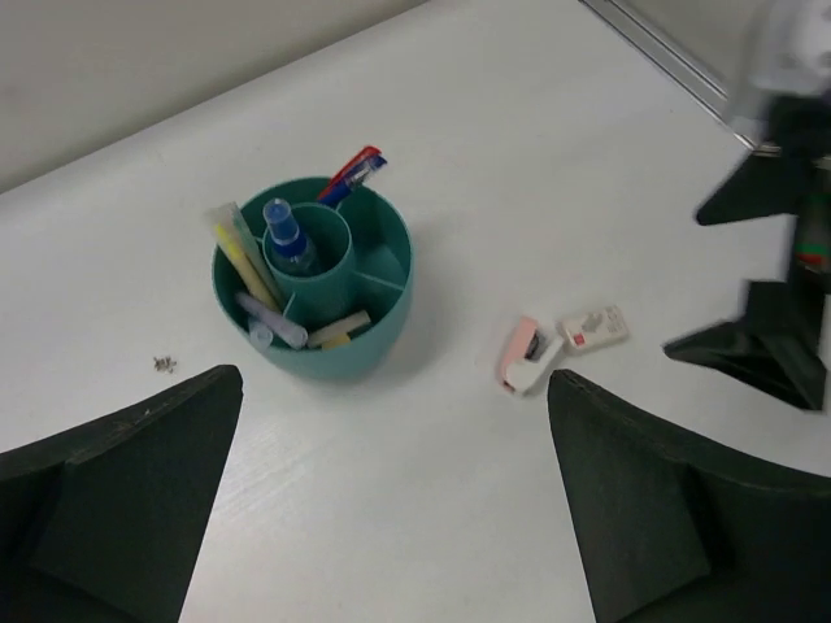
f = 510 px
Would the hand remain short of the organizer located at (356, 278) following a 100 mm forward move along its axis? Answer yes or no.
yes
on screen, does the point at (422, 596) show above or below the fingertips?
below
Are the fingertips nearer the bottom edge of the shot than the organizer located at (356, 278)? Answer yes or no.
yes
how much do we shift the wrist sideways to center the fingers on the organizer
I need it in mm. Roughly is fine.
left 36 mm
